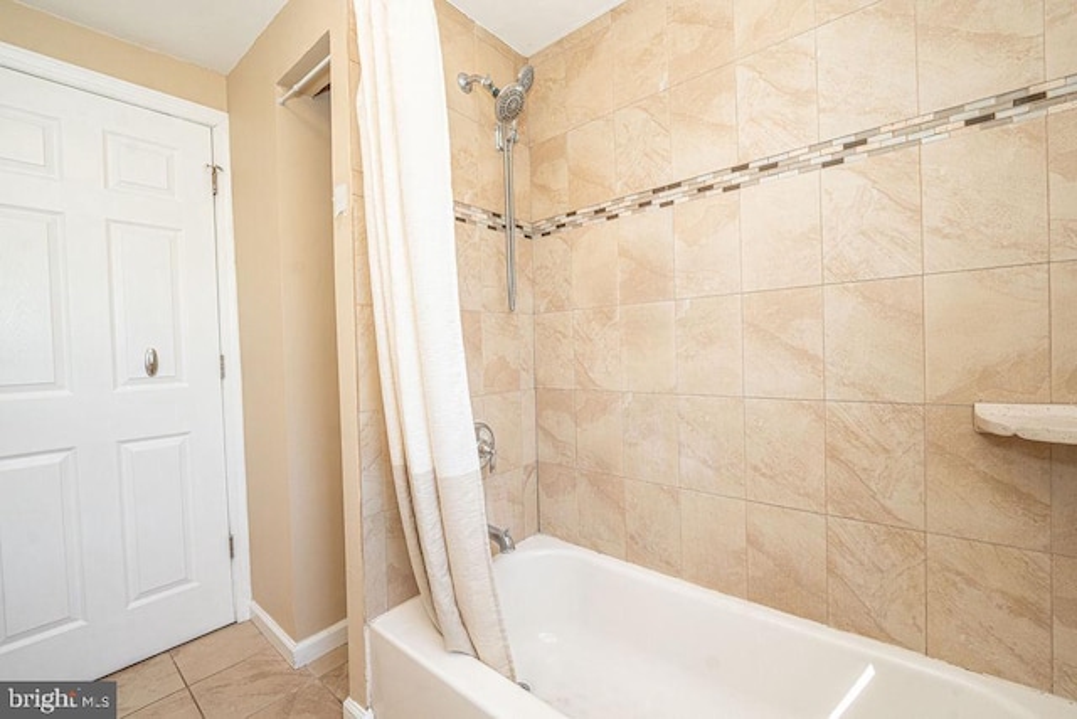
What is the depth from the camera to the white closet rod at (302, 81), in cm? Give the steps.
Edges: (278, 104), (331, 59)
Real size parallel to the image plane ~ 23.0 cm
Size in the image = sqrt((331 - 278)**2 + (104 - 59)**2) = 70 px
Focal length ~ 430 px
Distance = focal length * real size / size in the image = 430 * 23.0 / 70 = 141.3 cm
